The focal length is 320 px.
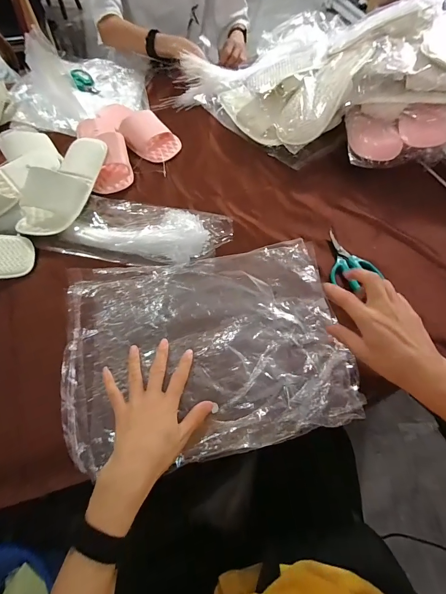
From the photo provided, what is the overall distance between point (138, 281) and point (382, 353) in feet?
1.132

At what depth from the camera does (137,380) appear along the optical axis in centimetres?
41.1

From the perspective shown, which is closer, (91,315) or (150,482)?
(150,482)

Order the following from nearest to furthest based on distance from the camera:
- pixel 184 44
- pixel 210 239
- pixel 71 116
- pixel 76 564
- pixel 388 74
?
pixel 76 564 → pixel 210 239 → pixel 388 74 → pixel 71 116 → pixel 184 44

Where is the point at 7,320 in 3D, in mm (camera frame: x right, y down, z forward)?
(-325, 35, 480)

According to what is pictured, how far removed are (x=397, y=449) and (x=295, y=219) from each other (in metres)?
0.879

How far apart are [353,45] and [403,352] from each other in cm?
67.9

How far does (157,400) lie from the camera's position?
0.389 metres

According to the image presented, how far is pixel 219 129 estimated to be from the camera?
29.66 inches

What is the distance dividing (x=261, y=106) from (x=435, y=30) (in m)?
0.361

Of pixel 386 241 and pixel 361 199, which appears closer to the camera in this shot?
pixel 386 241

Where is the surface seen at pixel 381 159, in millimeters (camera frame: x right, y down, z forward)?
(317, -274, 637)

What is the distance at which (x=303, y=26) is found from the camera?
0.936 metres

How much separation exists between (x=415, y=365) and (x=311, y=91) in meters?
0.586

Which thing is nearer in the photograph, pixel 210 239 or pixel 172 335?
pixel 172 335

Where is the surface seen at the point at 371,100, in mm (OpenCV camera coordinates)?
(301, -398, 644)

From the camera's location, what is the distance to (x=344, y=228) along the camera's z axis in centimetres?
59.7

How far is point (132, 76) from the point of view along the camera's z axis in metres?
0.850

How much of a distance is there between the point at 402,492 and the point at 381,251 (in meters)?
0.842

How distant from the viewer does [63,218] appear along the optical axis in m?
0.553

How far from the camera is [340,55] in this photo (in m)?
0.661

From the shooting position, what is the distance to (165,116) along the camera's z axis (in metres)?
0.774

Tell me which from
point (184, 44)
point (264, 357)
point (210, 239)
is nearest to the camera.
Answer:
point (264, 357)
